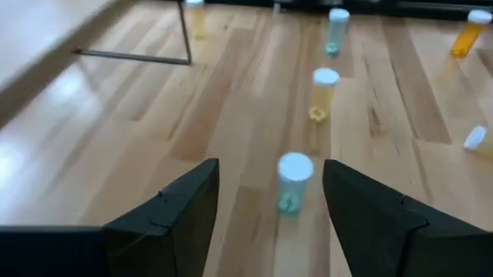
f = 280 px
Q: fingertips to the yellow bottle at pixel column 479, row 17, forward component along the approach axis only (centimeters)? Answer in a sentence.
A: In the pointing direction, the distance still to close between the jaws and the yellow bottle at pixel column 479, row 17 is 31.3 centimeters.
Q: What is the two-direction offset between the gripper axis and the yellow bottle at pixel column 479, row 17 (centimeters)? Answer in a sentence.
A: The sideways and vertical offset from the gripper's axis to the yellow bottle at pixel column 479, row 17 is 30.4 centimeters right and 6.4 centimeters up.
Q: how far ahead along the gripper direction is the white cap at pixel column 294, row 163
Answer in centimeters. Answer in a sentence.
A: The along-axis distance from the fingertips to the white cap at pixel column 294, row 163 works out to 9.7 centimeters.
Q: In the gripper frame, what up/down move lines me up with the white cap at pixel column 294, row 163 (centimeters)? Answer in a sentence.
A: The up/down move of the end effector in its own frame that lines it up with the white cap at pixel column 294, row 163 is 4.7 centimeters down.
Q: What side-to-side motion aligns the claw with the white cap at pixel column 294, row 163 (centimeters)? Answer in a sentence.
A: The horizontal offset in the image from the tool tip to the white cap at pixel column 294, row 163 is 2.3 centimeters right.
